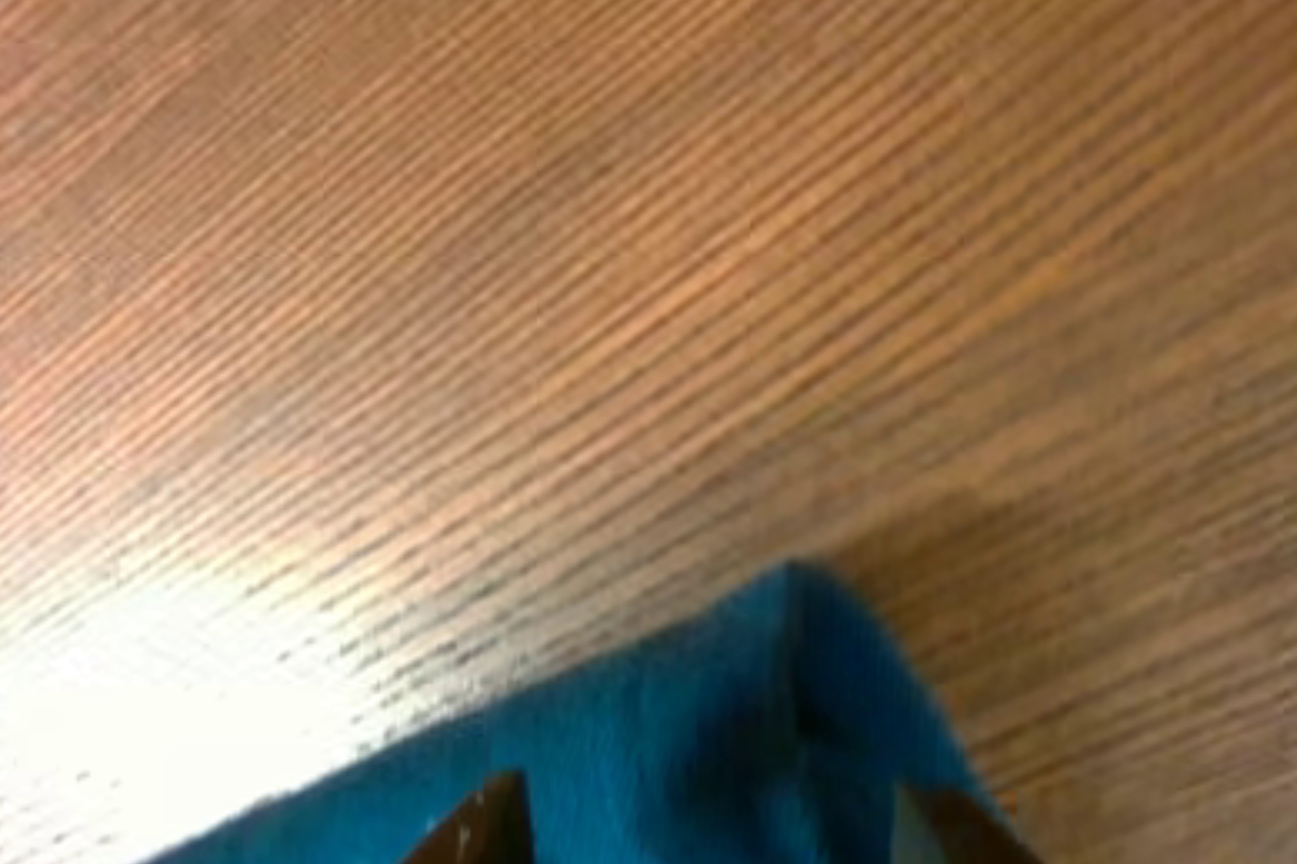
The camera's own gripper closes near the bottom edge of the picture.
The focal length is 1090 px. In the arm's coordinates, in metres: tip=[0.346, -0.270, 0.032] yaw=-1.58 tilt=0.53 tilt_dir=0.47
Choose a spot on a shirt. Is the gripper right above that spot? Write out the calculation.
Shirt: pixel (688, 765)
Going straight down, the gripper lands at: (829, 715)
Gap right in the picture ≈ -0.018 m
Gap up in the picture ≈ -0.007 m
Picture right, in the arm's axes = (cos(yaw), sin(yaw)) = (cos(-1.58), sin(-1.58)) = (-0.009, -1.000)
Picture up, in the arm's axes = (-sin(yaw), cos(yaw)) = (1.000, -0.009)
Move = gap right × picture right + gap up × picture up = -0.018 × (-0.009, -1.000) + (-0.007) × (1.000, -0.009) = (-0.007, 0.018) m
Target = tip + move = (0.346, -0.270) + (-0.007, 0.018) = (0.339, -0.252) m
Length of the move = √((-0.007)² + 0.018²) = 0.019 m
Lined up (within 0.02 m)? 0.019 < 0.02, so yes
